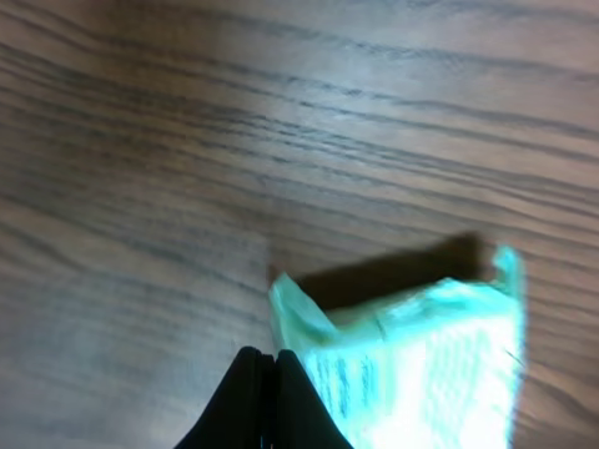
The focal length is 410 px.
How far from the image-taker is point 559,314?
15.3 cm

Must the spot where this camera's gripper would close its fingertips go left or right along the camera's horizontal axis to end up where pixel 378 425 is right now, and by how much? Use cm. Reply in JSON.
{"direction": "right", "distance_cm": 3.2}

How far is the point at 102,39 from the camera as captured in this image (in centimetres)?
10.0

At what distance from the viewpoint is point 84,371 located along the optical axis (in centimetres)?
12.8

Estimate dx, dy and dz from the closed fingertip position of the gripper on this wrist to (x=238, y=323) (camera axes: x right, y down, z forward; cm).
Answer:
(-1.1, -0.1, 3.7)

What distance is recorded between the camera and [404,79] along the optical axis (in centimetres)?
11.7

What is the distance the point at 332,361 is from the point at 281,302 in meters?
0.024

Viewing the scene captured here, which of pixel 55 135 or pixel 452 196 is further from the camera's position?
pixel 452 196

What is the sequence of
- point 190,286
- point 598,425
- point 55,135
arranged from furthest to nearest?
point 598,425, point 190,286, point 55,135

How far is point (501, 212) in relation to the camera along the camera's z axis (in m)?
0.136

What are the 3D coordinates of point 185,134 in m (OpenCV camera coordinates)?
(-0.032, -0.025, 0.111)

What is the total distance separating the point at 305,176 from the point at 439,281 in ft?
0.195

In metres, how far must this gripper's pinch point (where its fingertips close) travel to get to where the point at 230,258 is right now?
0.040

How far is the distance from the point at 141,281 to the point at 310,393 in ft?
0.240

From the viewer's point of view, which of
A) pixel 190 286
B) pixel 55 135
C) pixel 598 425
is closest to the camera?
pixel 55 135

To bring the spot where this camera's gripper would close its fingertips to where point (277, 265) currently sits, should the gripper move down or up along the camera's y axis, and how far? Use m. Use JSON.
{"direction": "up", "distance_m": 0.021}

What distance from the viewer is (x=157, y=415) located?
139mm

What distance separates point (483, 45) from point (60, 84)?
0.381 ft

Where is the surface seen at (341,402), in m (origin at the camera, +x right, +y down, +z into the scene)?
(0.012, 0.052, 0.119)

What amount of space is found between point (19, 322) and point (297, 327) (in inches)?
3.44

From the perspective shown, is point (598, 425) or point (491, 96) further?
point (598, 425)

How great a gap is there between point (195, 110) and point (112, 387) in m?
0.096

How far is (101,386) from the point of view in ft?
0.430

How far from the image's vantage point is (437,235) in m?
0.134

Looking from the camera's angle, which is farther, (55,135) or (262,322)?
(262,322)

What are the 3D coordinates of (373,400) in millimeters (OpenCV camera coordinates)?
(22, 52, 121)

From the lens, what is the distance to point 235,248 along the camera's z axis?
12.4 centimetres
